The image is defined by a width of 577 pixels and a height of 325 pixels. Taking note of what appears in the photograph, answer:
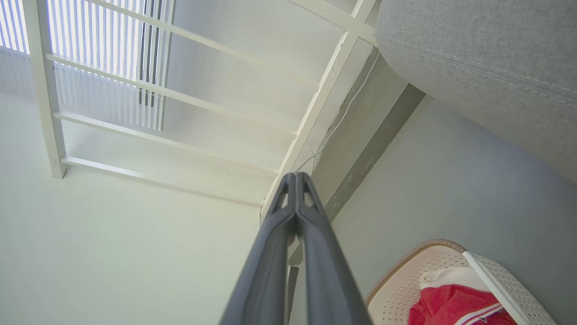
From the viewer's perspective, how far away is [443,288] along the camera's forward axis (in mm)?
380

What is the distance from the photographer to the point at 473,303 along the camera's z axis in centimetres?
32.9

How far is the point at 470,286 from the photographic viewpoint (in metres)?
0.356

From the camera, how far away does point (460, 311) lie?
335 mm
